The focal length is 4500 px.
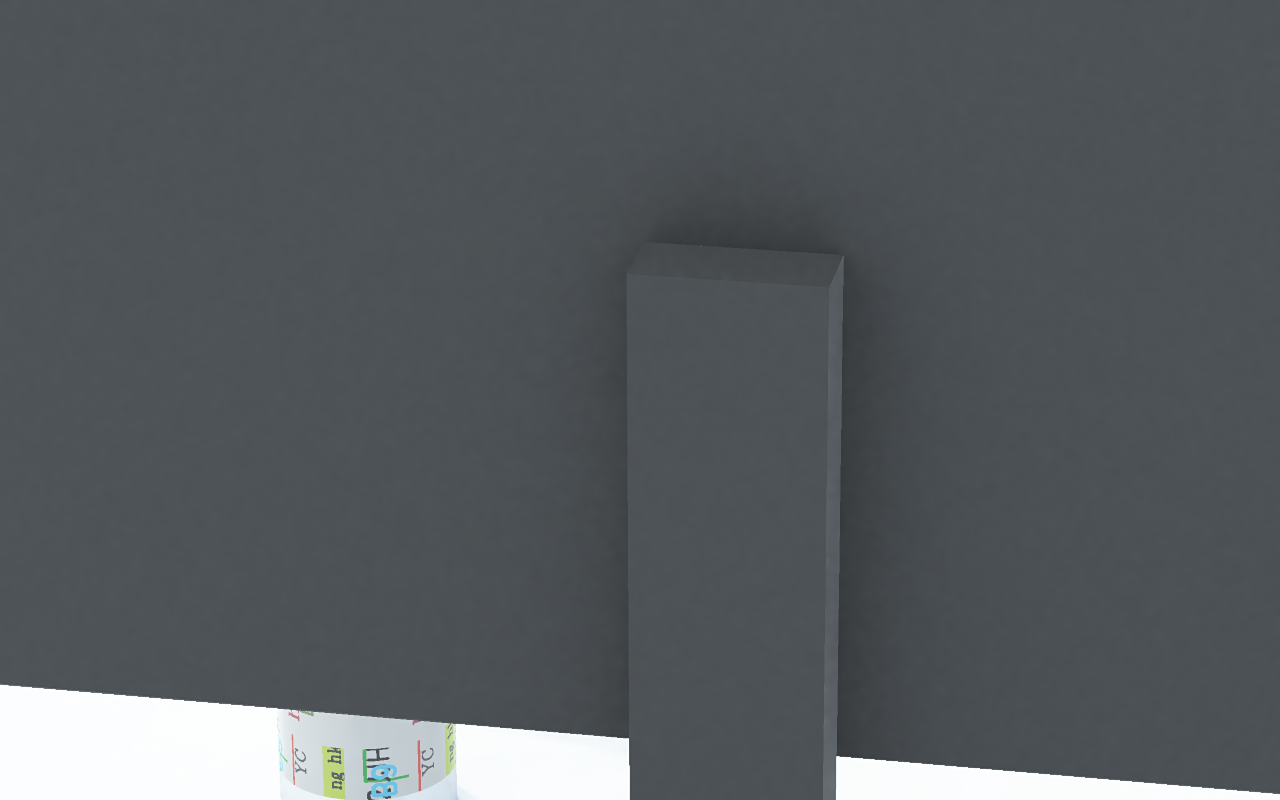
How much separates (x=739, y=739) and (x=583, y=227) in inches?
5.89

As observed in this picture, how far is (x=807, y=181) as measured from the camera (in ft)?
3.989

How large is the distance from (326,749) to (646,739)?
0.847 ft

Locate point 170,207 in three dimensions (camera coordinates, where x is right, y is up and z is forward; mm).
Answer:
(-131, 54, 1256)

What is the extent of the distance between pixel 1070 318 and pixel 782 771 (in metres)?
0.152

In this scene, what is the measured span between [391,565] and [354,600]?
16 mm

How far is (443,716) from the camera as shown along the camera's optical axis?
1300 millimetres

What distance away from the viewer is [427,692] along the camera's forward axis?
51.10 inches

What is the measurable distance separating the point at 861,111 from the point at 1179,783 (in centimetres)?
21.4

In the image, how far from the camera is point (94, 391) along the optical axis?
1.282m

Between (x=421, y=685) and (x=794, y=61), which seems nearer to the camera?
(x=794, y=61)

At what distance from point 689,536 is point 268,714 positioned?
1.293 feet

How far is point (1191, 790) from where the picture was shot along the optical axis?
1.536m

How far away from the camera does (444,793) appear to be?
1.516m

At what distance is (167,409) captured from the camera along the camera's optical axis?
1.280 m

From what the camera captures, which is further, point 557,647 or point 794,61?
point 557,647

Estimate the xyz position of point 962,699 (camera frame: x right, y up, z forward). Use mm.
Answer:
(91, -84, 1265)

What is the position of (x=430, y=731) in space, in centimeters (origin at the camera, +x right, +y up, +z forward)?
(-7.0, -11.0, 150.0)

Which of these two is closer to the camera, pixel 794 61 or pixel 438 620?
pixel 794 61

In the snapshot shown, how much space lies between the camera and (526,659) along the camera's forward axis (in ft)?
4.224

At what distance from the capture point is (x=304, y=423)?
127.3 centimetres
